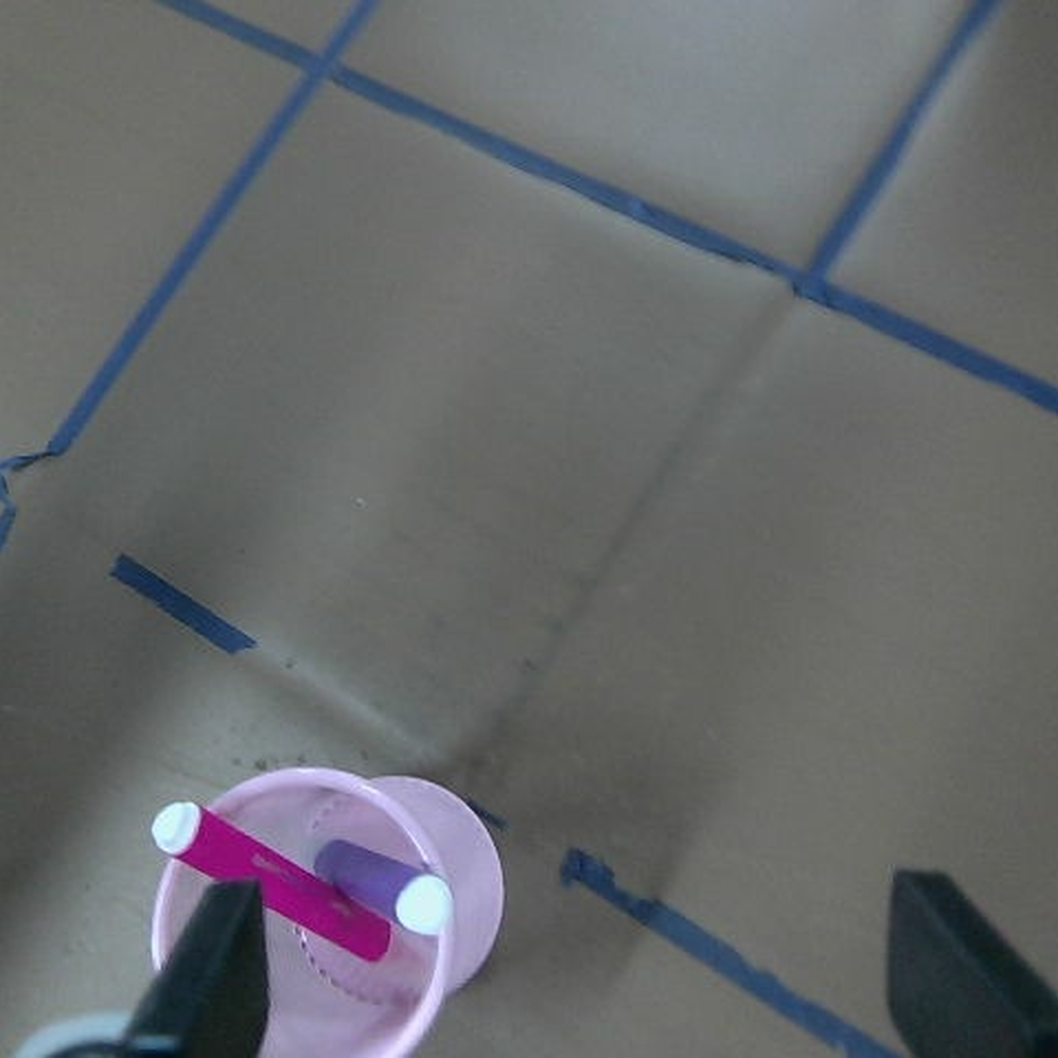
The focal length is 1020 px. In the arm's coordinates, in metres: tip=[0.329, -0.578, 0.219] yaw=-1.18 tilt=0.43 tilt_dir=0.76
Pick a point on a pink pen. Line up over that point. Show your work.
Pink pen: pixel (195, 836)
Going straight down, the gripper lands at: (633, 872)
Offset right in the image ≈ -0.114 m
Offset up in the image ≈ 0.014 m
Image right, in the arm's axes = (cos(yaw), sin(yaw)) = (cos(-1.18), sin(-1.18)) = (0.381, -0.925)
Image up, in the arm's axes = (-sin(yaw), cos(yaw)) = (0.925, 0.381)
Move = offset right × image right + offset up × image up = -0.114 × (0.381, -0.925) + 0.014 × (0.925, 0.381) = (-0.030, 0.111) m
New position = tip + move = (0.329, -0.578) + (-0.030, 0.111) = (0.299, -0.467) m
Length of the move = √((-0.030)² + 0.111²) = 0.115 m
Lined up to begin with (within 0.02 m)? 0.115 ≥ 0.02, so no
